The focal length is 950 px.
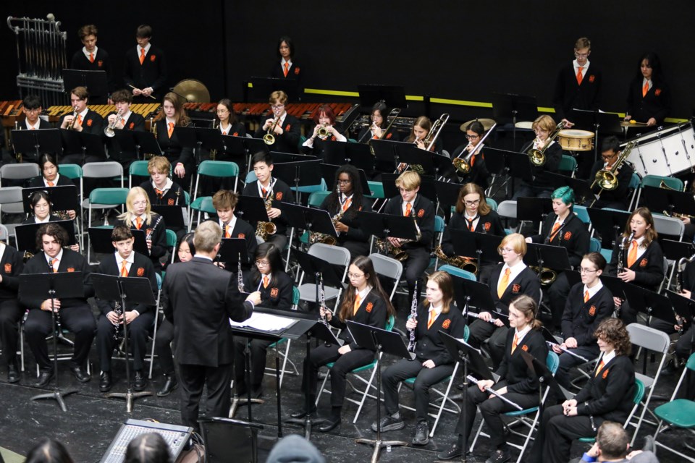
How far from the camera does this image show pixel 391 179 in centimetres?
1048

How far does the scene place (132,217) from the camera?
9.32 metres

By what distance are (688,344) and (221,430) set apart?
4.15m

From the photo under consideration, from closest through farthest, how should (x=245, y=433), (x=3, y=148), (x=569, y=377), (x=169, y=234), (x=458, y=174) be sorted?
1. (x=245, y=433)
2. (x=569, y=377)
3. (x=169, y=234)
4. (x=458, y=174)
5. (x=3, y=148)

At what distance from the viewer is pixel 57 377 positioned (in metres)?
8.48

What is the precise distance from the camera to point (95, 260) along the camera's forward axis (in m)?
11.2

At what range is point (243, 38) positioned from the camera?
15836 millimetres

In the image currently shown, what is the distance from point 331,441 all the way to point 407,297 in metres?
2.78

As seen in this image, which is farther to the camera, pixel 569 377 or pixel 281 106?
pixel 281 106

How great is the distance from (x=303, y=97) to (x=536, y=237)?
6691mm

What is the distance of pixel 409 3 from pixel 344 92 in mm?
1704

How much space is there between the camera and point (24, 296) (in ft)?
26.4

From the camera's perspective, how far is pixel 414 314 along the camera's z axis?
25.9ft

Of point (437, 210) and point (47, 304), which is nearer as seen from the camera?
point (47, 304)

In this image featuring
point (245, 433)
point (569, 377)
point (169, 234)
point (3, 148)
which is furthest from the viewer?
point (3, 148)

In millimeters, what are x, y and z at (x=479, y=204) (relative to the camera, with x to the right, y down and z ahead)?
(1311, -269, 9430)

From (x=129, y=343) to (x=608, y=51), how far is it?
7961 mm

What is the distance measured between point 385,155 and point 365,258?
3.38 meters

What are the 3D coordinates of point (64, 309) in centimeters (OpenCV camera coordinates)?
(-257, 71, 866)

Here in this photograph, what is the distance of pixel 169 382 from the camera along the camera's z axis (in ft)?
27.5

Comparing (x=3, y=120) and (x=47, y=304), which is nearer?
(x=47, y=304)

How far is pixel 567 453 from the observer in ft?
22.6

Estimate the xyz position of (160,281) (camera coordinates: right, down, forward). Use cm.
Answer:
(-175, 46, 888)
